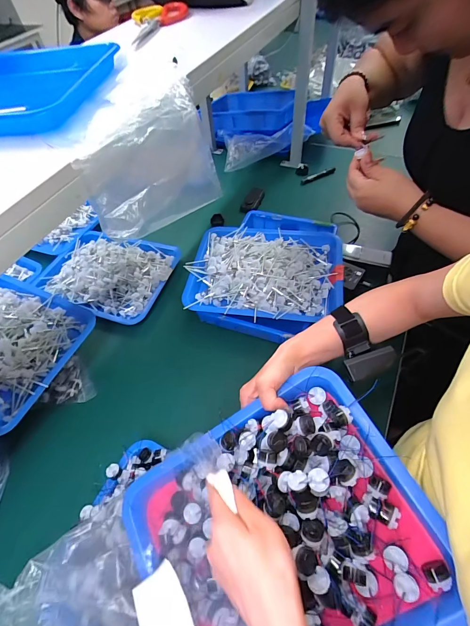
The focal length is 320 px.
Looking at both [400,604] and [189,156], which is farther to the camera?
[189,156]

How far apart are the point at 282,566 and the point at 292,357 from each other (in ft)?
0.72

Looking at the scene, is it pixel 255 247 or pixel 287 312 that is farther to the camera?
pixel 255 247

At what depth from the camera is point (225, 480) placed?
319mm

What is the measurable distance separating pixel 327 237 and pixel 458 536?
61.6 cm

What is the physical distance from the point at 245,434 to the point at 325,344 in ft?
0.51

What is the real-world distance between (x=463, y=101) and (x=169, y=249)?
64.7 cm

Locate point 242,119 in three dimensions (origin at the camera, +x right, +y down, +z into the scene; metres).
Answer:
(0.026, -0.689, 1.126)

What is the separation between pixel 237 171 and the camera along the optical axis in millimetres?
1065

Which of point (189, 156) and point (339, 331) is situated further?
point (189, 156)

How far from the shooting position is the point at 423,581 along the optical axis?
0.30m

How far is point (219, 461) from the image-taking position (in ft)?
1.24

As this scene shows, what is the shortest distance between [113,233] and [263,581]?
1.262 ft

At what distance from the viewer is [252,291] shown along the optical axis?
63.4 centimetres

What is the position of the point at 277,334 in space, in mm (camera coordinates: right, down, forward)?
(84, 44, 630)

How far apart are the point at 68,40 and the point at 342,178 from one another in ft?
4.41

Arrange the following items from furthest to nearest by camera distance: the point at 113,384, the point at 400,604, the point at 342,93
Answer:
the point at 113,384 → the point at 342,93 → the point at 400,604

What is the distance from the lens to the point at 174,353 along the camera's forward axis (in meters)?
0.73

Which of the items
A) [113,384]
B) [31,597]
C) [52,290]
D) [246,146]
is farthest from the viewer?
[246,146]

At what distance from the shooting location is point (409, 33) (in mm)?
362

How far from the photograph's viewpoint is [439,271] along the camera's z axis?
392mm

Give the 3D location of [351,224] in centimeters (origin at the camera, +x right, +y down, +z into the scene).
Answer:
(33.4, -25.3, 90.9)

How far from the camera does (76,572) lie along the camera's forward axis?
16.56 inches
